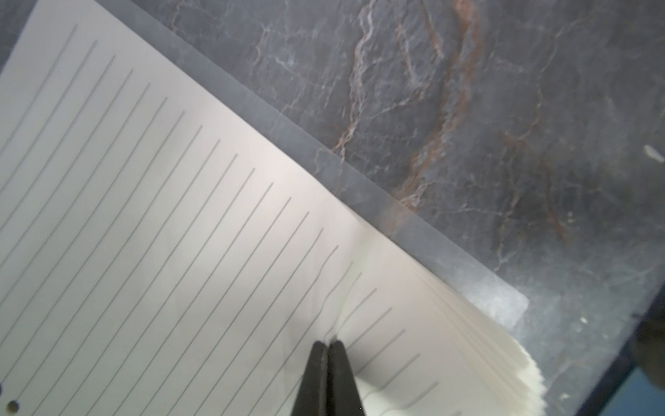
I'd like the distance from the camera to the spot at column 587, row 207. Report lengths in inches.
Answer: ~3.9 inches
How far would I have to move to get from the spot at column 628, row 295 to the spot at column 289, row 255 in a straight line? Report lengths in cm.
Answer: ~12.8 centimeters
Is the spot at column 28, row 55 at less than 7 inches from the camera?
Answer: Yes
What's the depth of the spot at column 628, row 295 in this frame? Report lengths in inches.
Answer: ~3.9 inches
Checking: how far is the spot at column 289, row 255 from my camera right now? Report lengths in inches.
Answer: ~3.8 inches
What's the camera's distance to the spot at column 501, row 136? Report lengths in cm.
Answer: ~9.7 centimeters
